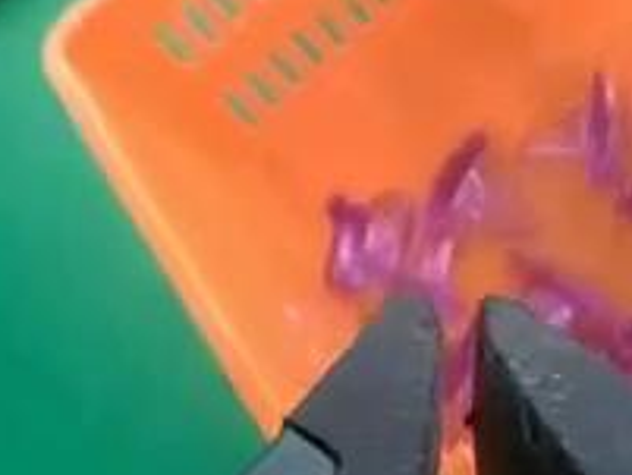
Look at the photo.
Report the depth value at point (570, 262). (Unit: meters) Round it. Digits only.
0.20

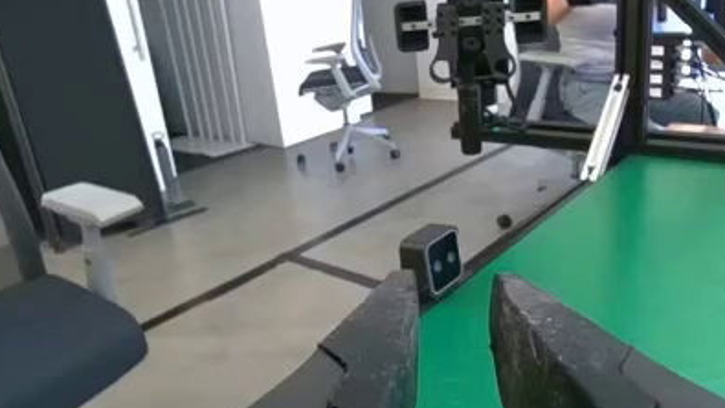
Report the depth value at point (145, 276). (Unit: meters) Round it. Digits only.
2.54

